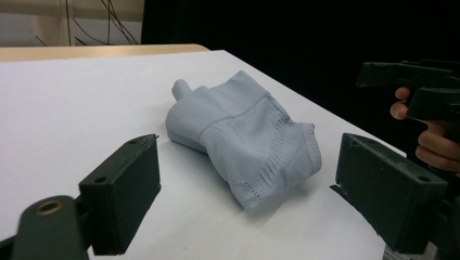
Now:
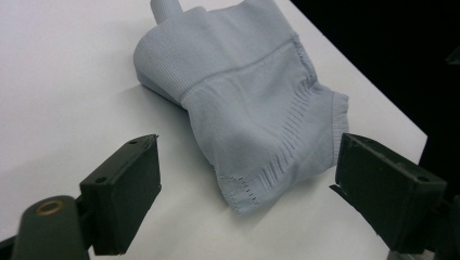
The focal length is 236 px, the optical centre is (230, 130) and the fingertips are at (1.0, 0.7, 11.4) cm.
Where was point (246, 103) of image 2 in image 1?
[241, 136]
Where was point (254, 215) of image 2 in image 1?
[263, 215]
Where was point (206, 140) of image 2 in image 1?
[219, 159]
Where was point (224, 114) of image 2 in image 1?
[227, 141]
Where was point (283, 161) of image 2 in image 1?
[273, 167]
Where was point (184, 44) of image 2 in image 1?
[197, 107]
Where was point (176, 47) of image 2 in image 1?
[192, 109]
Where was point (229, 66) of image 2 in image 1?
[227, 115]
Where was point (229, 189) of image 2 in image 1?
[240, 192]
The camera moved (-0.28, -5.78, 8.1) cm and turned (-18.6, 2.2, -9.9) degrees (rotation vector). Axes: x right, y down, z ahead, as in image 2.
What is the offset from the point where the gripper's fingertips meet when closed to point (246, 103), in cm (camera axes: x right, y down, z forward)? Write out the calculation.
In image 1: (241, 136)
Lens distortion: small
With the camera's turn undone = (241, 136) rotated by (18.6, -2.2, 9.9) degrees = (238, 59)
Shift in y = 59 - 103 = -44 px
Pixels from centre = 59 - 130 = -71 px
Depth = (focal length × move down - pixels from centre × move ahead) / shift = (236 × (-5.78) - (-71) × 8.1) / (-44) = (-1364.08 - (-575.1)) / (-44) = -788.98 / (-44) = 17.9 cm
Right of the camera = (x - centre x) × depth / focal length = (246 - 230) × 17.9 / 236 = 1.2 cm
Down from the camera = (y - centre y) × depth / focal length = (103 - 130) × 17.9 / 236 = -2.0 cm
Offset = (right, down, depth) - fingertips = (1.2, -2.0, 17.9) - (1.0, 0.7, 11.4) = (0.2, -2.7, 6.5) cm
Would closing now pinch that exact spot? no
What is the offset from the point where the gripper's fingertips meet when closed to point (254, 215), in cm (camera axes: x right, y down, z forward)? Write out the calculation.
In image 1: (263, 215)
Lens distortion: small
With the camera's turn undone = (263, 215) rotated by (18.6, -2.2, 9.9) degrees = (244, 138)
Shift in y = 138 - 215 = -77 px
Pixels from centre = 138 - 130 = 8 px
Depth = (focal length × move down - pixels from centre × move ahead) / shift = (236 × (-5.78) - 8 × 8.1) / (-77) = (-1364.08 - 64.8) / (-77) = -1428.88 / (-77) = 18.6 cm
Right of the camera = (x - centre x) × depth / focal length = (254 - 230) × 18.6 / 236 = 1.9 cm
Down from the camera = (y - centre y) × depth / focal length = (215 - 130) × 18.6 / 236 = 6.7 cm
Offset = (right, down, depth) - fingertips = (1.9, 6.7, 18.6) - (1.0, 0.7, 11.4) = (0.9, 6.0, 7.2) cm
Would closing now pinch that exact spot? no
